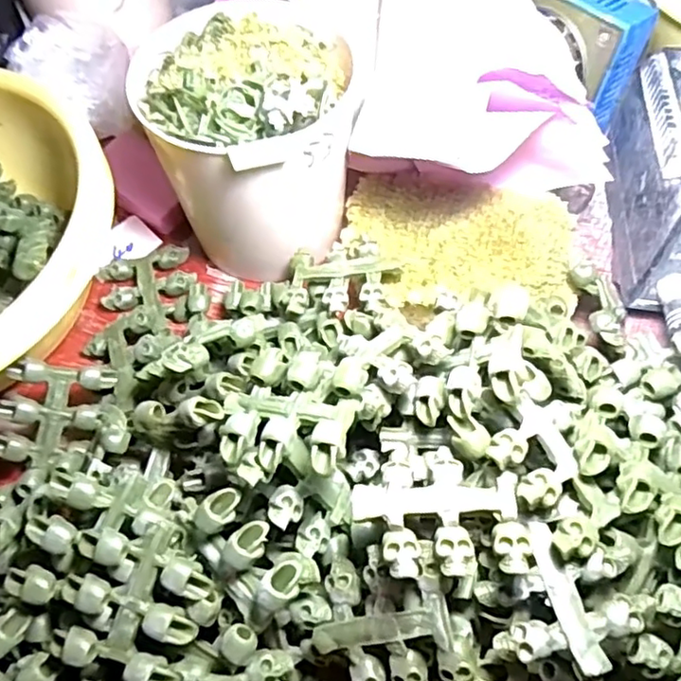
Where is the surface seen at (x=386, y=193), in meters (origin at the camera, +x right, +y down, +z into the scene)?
(0.029, -0.091, 0.384)

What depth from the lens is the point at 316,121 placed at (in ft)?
0.958

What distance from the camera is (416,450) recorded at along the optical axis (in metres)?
0.284

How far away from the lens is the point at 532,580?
23.0 centimetres

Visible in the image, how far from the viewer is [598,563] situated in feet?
0.754

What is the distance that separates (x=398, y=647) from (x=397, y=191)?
0.843 ft

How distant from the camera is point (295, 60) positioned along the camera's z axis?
1.028 feet

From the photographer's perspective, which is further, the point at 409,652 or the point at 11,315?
the point at 11,315

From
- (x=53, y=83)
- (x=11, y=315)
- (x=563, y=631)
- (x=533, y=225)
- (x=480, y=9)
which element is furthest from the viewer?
(x=53, y=83)

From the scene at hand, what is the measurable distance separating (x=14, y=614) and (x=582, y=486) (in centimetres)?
23.9

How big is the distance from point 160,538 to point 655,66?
0.374 meters

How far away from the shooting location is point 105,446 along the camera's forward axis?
0.281 metres

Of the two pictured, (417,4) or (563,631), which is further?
(417,4)

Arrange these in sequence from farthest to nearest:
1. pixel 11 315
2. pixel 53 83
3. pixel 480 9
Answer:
pixel 53 83 → pixel 480 9 → pixel 11 315

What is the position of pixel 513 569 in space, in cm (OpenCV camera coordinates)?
(6.0, 7.9, 21.4)

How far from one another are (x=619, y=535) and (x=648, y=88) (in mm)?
268

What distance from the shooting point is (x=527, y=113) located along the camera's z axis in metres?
0.311

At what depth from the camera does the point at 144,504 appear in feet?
0.888

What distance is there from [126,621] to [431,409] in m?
0.154

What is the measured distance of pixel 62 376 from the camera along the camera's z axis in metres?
0.323

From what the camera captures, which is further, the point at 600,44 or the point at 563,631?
the point at 600,44

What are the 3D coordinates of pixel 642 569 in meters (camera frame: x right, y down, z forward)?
(0.120, 0.091, 0.248)
